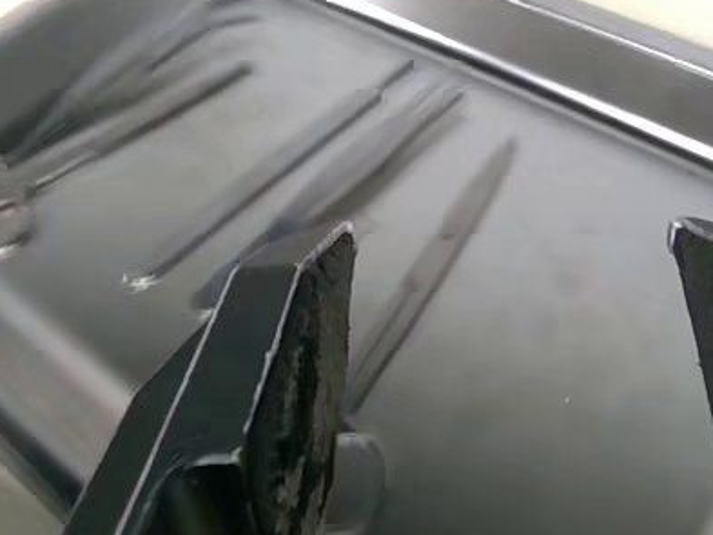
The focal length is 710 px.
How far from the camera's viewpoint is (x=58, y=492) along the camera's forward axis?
0.169 meters

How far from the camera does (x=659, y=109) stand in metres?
0.218

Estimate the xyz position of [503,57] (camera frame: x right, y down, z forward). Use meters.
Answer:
(0.053, -0.076, 0.248)

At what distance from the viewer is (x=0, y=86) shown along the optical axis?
0.261m

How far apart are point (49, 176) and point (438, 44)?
142 mm

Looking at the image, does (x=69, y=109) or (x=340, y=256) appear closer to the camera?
(x=340, y=256)

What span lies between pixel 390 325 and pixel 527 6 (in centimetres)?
12.7

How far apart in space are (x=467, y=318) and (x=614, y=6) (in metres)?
0.140

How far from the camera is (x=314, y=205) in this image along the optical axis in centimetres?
22.0

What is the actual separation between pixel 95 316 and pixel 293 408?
0.486 feet

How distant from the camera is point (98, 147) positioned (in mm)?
247

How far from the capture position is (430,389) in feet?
0.587

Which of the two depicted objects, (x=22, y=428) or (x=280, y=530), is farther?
(x=22, y=428)

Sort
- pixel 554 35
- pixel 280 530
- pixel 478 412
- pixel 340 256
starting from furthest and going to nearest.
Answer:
pixel 554 35, pixel 478 412, pixel 340 256, pixel 280 530

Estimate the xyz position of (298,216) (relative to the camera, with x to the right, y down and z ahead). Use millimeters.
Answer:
(-17, -16, 218)

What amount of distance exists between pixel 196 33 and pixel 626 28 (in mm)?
163

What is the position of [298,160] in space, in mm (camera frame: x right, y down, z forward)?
(-19, -35, 233)

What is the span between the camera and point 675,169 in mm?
210

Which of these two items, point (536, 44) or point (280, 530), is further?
point (536, 44)

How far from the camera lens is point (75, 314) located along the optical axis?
205 millimetres

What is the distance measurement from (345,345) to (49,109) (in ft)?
0.691

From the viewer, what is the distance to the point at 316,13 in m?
0.281

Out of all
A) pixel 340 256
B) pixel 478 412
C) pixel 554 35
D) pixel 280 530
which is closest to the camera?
pixel 280 530
